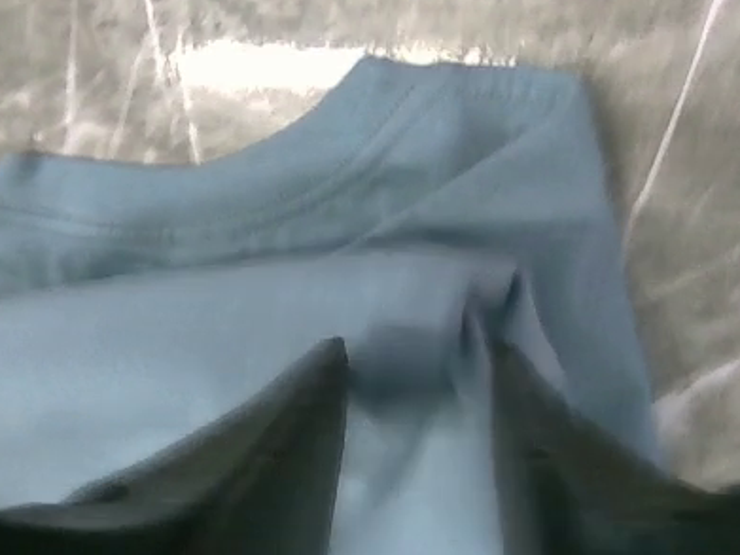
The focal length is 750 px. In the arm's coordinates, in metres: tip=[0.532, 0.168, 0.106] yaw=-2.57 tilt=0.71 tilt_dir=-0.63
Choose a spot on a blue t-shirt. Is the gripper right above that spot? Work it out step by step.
Blue t-shirt: at (84, 309)
Going straight down, the gripper lands at: (498, 277)
Error right in the image ≈ -0.141 m
Error up in the image ≈ -0.019 m
Image right, in the arm's axes = (cos(yaw), sin(yaw)) = (cos(-2.57), sin(-2.57)) = (-0.841, -0.541)
Image up, in the arm's axes = (-sin(yaw), cos(yaw)) = (0.541, -0.841)
Move = error right * image right + error up * image up = -0.141 * (-0.841, -0.541) + (-0.019) * (0.541, -0.841) = (0.108, 0.092) m
Goal = tip + move = (0.532, 0.168) + (0.108, 0.092) = (0.640, 0.260) m
Distance to move = sqrt(0.108^2 + 0.092^2) = 0.142 m
Lined up (within 0.02 m)? 0.142 >= 0.02, so no
